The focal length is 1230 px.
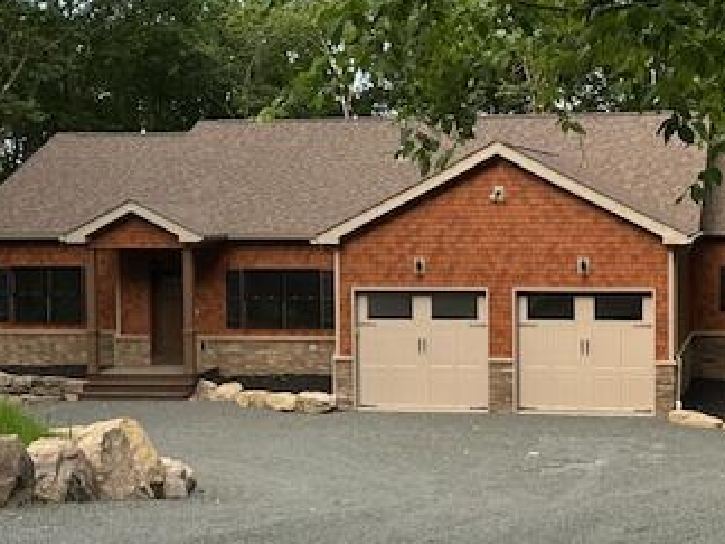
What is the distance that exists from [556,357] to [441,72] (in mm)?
15892

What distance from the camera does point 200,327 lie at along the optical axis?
989 inches

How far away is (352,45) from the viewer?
547cm

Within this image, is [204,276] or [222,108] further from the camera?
[222,108]

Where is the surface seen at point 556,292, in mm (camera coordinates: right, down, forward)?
(3417, 357, 21488)

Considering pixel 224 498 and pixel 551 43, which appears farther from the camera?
pixel 224 498

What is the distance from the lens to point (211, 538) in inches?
407

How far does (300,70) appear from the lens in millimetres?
5795

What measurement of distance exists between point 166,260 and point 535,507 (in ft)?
49.6

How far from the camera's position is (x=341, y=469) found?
15.6 meters

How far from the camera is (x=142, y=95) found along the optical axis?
42376 millimetres

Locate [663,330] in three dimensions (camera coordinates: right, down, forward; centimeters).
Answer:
(516, 100, 2072)

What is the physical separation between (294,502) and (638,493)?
3.83 metres

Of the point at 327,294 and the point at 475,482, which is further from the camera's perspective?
the point at 327,294

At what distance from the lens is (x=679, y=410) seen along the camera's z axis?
20218 mm

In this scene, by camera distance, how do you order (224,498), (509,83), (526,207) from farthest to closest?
(526,207), (224,498), (509,83)

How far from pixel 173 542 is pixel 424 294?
12633 mm

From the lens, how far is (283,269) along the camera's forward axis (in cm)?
2487

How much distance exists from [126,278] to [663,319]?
451 inches

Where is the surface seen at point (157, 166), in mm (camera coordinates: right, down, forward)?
(-4604, -2388, 28420)

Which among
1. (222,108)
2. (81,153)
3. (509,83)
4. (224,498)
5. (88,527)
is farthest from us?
(222,108)

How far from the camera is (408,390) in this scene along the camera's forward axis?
73.0 ft

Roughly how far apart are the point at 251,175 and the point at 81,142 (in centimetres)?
507
